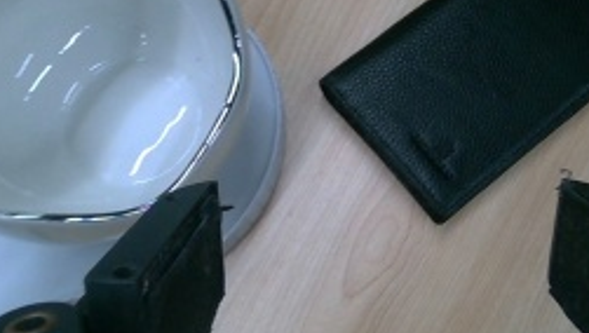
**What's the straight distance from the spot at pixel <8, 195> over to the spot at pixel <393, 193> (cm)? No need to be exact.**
17 cm.

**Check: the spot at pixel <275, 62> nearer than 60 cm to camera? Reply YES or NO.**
YES.

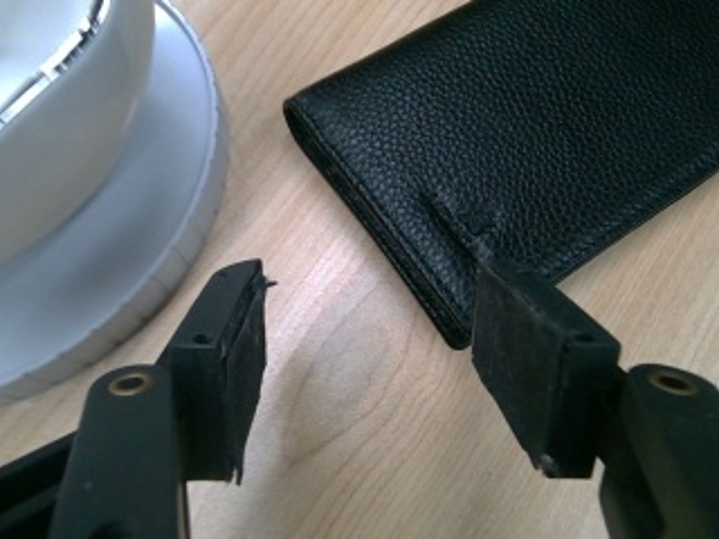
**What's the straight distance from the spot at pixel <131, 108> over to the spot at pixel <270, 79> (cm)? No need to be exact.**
7 cm.

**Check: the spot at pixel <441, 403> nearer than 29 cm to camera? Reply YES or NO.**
YES.

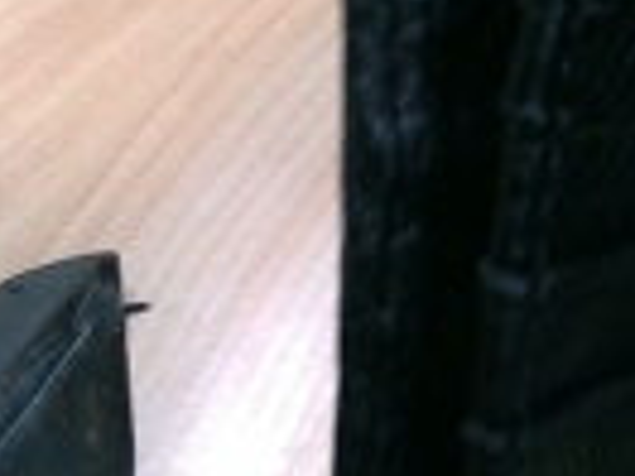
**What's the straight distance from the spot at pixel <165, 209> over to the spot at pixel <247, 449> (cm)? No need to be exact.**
7 cm.

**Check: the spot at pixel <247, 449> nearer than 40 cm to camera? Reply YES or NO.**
YES.

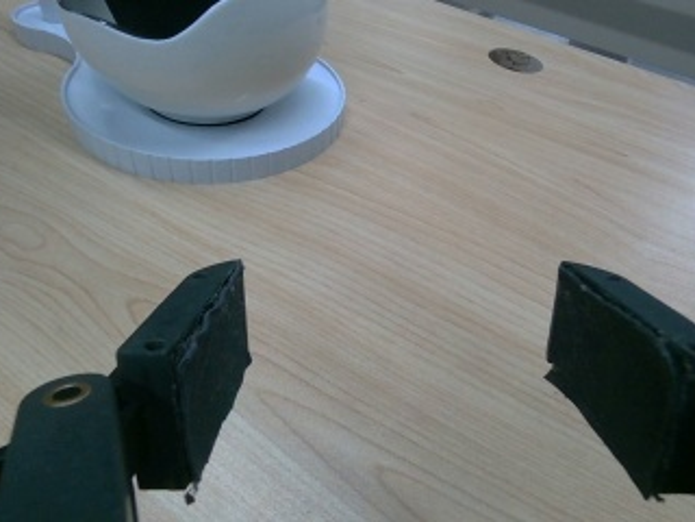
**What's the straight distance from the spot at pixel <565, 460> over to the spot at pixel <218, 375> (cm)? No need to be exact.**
14 cm.

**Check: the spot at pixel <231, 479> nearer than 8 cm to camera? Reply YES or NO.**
NO.

